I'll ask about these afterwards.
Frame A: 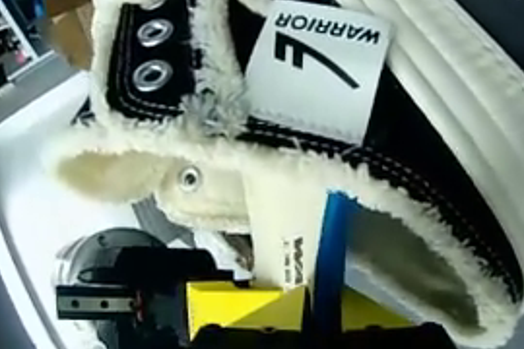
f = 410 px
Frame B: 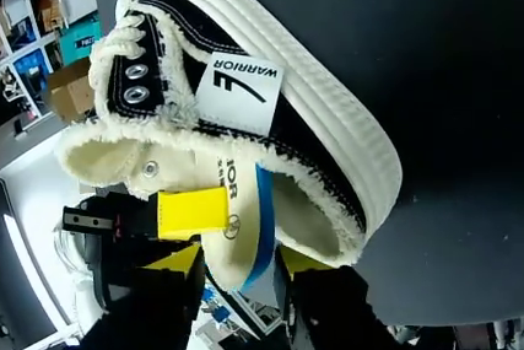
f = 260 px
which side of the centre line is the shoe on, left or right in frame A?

Right

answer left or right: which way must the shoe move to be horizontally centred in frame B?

Right

